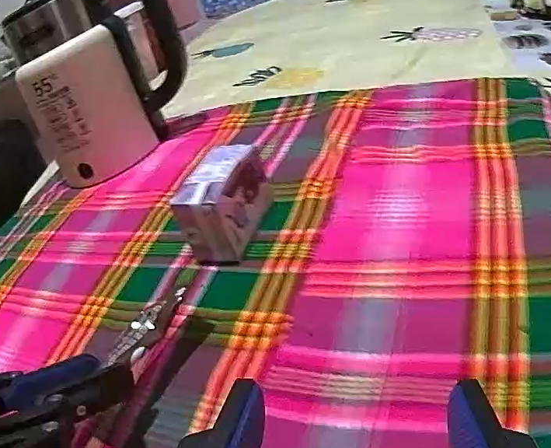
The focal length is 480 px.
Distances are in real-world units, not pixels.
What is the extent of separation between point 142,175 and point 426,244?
12.37 inches

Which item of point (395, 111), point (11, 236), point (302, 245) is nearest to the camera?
point (302, 245)

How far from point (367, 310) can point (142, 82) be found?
1.278ft

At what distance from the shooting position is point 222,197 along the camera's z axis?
0.299 m

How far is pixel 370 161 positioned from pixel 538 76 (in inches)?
16.43

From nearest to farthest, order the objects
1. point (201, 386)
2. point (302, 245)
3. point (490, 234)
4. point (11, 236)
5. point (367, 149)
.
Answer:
point (201, 386) → point (490, 234) → point (302, 245) → point (367, 149) → point (11, 236)

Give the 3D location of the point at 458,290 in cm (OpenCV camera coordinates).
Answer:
(9.5, 3.4, 23.7)

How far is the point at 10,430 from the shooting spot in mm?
149

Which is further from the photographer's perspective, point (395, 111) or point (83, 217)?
point (83, 217)

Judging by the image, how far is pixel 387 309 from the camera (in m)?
0.242

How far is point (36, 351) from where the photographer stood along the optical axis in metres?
0.311

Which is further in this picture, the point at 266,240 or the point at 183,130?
the point at 183,130

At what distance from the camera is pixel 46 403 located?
17.5 cm

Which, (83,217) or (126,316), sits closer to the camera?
(126,316)

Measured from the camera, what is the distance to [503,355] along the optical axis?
19.6 cm

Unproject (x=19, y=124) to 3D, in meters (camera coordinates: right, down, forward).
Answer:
(-0.645, -0.257, 1.060)

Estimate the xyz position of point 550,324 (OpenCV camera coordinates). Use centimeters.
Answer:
(13.1, 4.7, 19.9)

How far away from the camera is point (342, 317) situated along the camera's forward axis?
24.9cm

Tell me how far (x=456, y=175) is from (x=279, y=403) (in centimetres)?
20.2

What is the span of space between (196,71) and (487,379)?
3.262 ft

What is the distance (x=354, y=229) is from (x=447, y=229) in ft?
0.194

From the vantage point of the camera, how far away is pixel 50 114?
1.535 ft

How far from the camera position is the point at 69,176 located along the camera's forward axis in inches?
20.50
